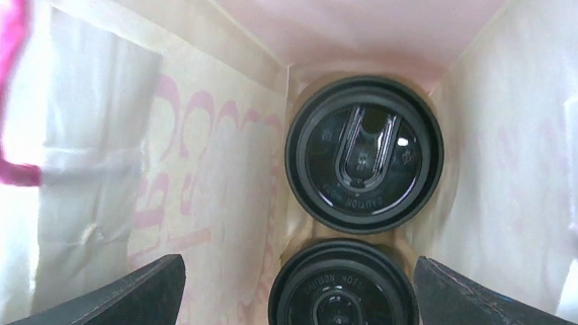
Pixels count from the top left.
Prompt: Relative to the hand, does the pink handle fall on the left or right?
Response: The pink handle? left.

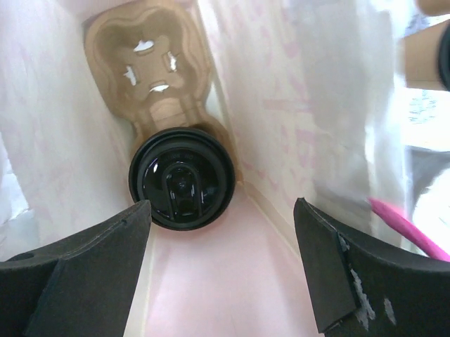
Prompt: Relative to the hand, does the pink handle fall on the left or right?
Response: The pink handle? right.

